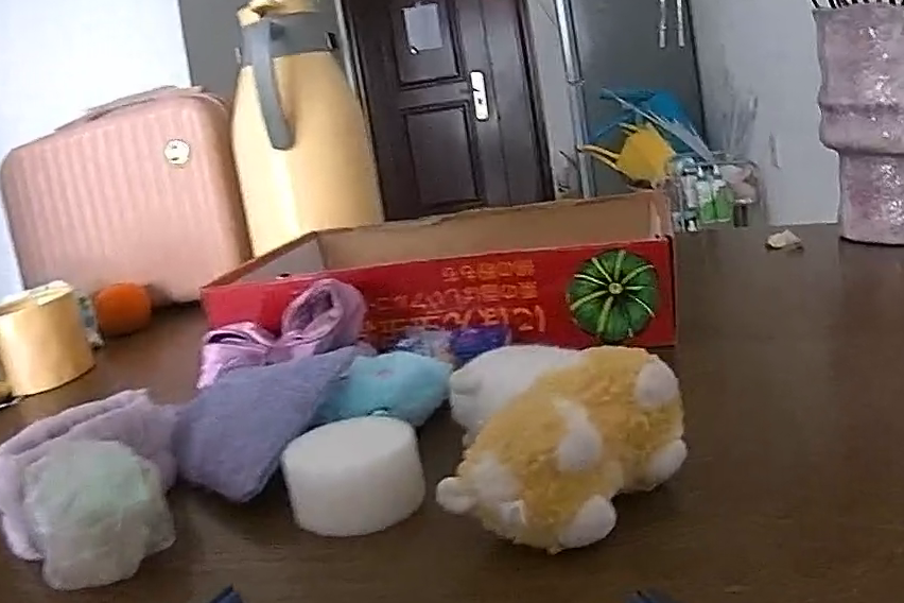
| the white round plush located at (357, 474) aperture needed | 5.8 cm. |
| point-to-point distance the white round plush located at (357, 474)–the pink case located at (132, 191) | 62.9 cm. |
| the white round plush located at (357, 474) vs the cup located at (32, 334) closest | The white round plush. |
